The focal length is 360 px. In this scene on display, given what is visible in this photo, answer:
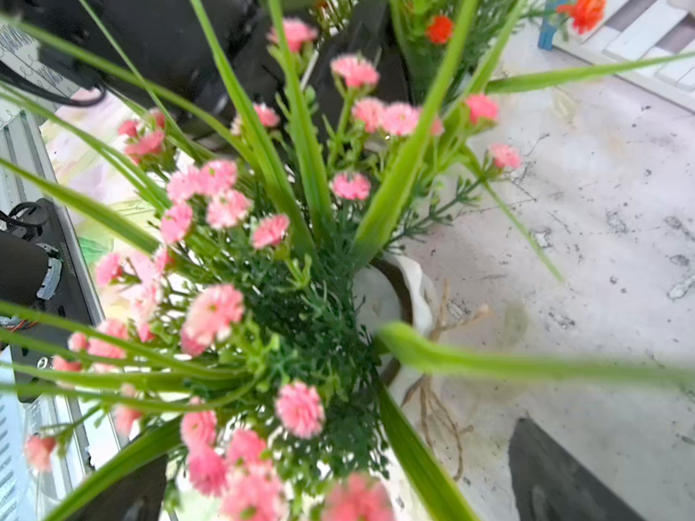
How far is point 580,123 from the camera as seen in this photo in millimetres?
233

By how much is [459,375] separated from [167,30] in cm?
19.8

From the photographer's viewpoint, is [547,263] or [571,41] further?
[571,41]

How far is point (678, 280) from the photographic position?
19.0 centimetres

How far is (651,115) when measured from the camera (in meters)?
0.22

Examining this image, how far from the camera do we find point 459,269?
0.23 metres

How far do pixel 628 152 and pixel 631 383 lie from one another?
4.88 inches

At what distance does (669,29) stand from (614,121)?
5.6 cm

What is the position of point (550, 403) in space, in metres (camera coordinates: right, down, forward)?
(0.100, 0.066, 0.189)

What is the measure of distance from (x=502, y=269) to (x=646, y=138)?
112mm

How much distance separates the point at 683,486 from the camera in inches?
6.53

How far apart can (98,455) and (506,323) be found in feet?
0.92

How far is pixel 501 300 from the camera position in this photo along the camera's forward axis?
212 millimetres

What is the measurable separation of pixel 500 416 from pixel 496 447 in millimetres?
14

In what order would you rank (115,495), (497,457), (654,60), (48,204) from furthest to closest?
(48,204) → (654,60) → (497,457) → (115,495)

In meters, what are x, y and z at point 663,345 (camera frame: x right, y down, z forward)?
(0.151, 0.038, 0.183)

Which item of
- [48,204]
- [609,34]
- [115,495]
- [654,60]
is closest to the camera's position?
[115,495]

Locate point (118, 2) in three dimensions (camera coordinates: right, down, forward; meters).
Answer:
(-0.068, -0.072, 0.101)

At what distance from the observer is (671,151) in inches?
8.31

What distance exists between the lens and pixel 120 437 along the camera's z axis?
0.826 feet

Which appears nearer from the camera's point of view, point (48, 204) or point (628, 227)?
point (628, 227)

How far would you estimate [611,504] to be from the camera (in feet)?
0.24

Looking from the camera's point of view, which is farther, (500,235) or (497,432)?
(500,235)
